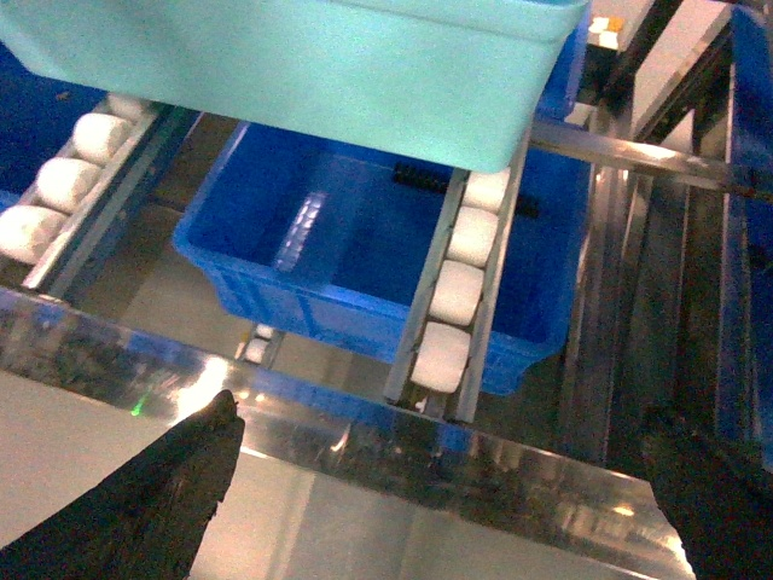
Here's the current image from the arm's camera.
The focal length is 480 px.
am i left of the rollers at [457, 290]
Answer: Yes.
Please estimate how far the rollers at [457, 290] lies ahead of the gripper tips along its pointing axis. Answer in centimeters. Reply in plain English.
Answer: The along-axis distance from the fingertips to the rollers at [457, 290] works out to 14 centimeters.
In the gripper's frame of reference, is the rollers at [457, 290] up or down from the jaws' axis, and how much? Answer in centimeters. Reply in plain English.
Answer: The up/down move of the end effector in its own frame that lines it up with the rollers at [457, 290] is 5 centimeters down.
